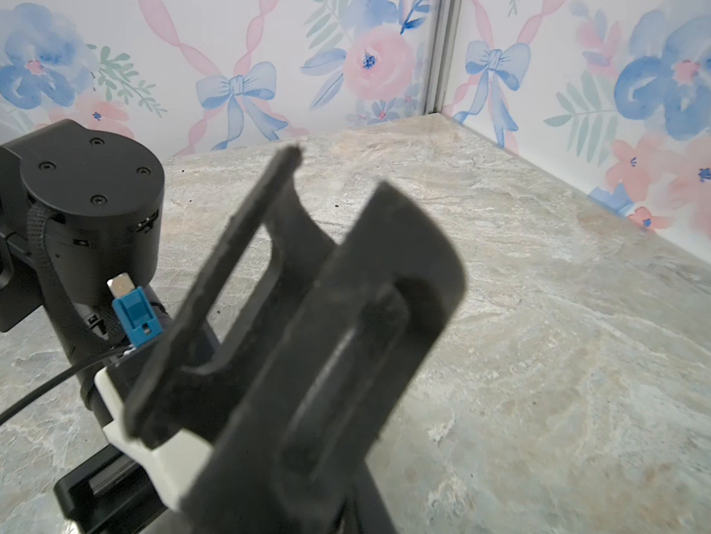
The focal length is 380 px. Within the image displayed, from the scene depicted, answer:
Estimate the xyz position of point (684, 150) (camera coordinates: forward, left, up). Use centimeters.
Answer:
(44.9, -34.0, 11.7)

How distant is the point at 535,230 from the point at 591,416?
0.217 metres

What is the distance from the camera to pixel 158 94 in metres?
0.560

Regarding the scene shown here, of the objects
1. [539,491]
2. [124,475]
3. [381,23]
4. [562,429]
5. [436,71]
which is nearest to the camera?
[124,475]

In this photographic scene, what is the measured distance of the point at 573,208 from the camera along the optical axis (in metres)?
0.496

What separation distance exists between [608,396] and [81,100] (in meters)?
0.719

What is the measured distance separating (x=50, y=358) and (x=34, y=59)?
17.37 inches

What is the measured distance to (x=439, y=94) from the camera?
76.4 cm

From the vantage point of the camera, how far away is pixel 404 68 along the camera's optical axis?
0.731 meters

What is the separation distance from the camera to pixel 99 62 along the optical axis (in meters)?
0.499

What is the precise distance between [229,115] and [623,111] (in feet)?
1.842

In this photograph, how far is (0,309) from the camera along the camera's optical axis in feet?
0.583

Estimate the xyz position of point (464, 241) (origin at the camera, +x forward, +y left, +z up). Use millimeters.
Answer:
(434, -114, 27)

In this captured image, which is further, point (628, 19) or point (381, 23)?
point (381, 23)

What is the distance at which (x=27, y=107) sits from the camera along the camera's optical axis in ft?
1.595

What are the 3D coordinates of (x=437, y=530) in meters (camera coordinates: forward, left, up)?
(0.231, -0.044, -0.139)

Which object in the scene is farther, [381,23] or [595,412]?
[381,23]

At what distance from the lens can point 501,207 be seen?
0.493 meters

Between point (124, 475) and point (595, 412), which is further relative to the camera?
point (595, 412)

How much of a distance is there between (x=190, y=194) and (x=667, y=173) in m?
0.568

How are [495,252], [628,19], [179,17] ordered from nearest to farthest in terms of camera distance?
[495,252], [628,19], [179,17]

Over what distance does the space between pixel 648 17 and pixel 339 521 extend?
572 millimetres

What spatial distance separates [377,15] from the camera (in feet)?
2.143
